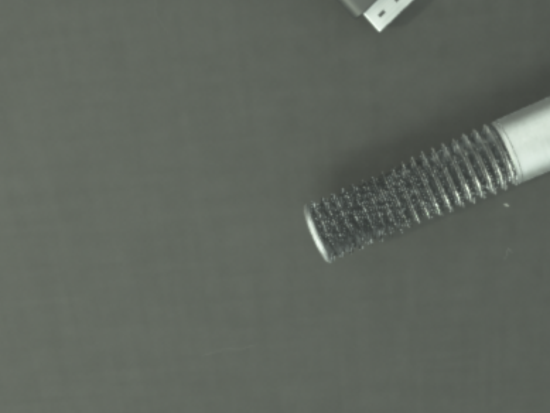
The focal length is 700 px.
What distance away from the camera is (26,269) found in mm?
236

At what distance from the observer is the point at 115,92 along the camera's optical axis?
8.44 inches

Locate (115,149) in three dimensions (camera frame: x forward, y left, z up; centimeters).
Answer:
(22.0, 5.1, 1.8)

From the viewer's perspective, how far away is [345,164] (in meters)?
0.22

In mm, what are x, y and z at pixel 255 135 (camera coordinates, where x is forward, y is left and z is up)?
(218, 6, 22)

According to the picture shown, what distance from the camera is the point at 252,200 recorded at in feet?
0.74

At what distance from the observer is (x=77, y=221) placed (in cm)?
22.9

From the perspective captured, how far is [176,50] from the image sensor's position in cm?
21.0

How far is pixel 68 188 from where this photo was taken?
0.739ft

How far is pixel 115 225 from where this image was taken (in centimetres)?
22.9

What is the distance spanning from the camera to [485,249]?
230mm
